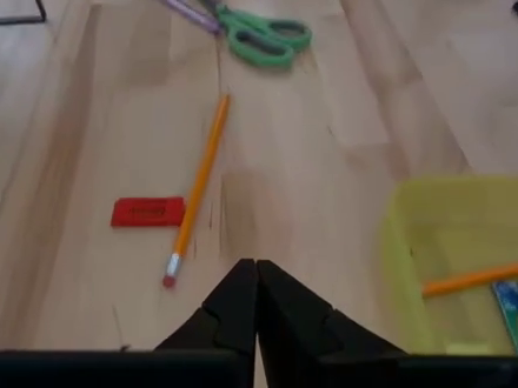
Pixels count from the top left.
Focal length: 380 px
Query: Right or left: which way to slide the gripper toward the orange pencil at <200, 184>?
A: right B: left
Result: B
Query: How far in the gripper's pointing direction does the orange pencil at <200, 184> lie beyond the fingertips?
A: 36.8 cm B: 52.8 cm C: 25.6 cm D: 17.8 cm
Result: D
